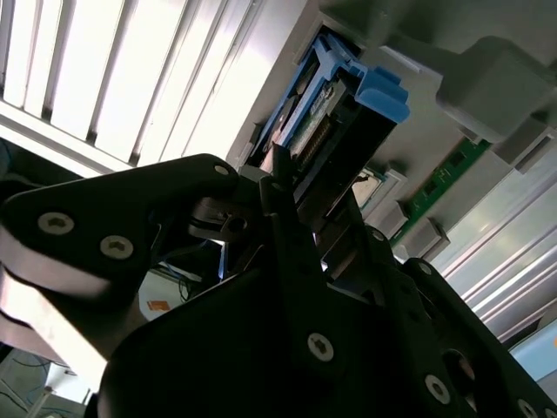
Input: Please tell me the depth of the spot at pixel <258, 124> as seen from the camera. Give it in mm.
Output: 278 millimeters
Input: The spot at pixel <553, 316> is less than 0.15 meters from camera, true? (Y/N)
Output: N
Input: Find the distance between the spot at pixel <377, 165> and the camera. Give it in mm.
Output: 284 millimeters
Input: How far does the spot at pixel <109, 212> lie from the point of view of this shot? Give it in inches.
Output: 3.0 inches
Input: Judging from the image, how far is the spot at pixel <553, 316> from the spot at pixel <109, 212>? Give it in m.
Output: 0.411 meters
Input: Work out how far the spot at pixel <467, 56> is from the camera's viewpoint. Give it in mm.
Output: 129 millimeters
